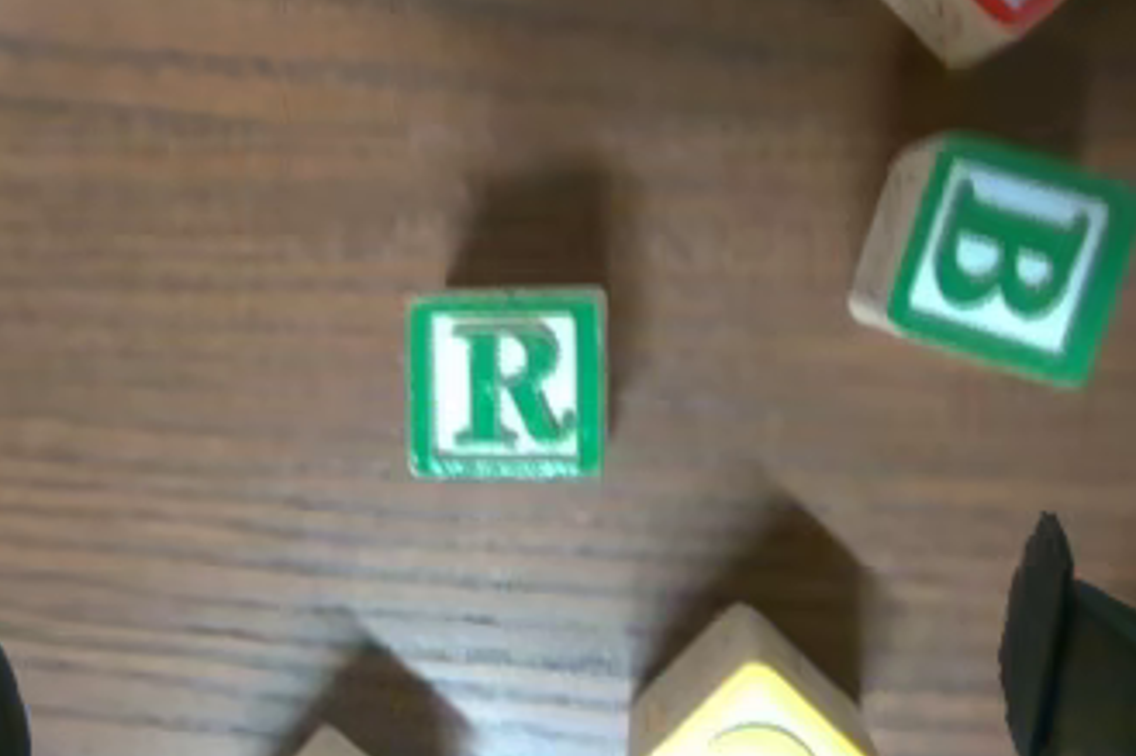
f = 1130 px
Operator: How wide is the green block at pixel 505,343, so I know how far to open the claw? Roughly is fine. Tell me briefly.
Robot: 31 millimetres or so.
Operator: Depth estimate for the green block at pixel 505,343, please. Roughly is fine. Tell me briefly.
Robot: Looks like 173 millimetres.
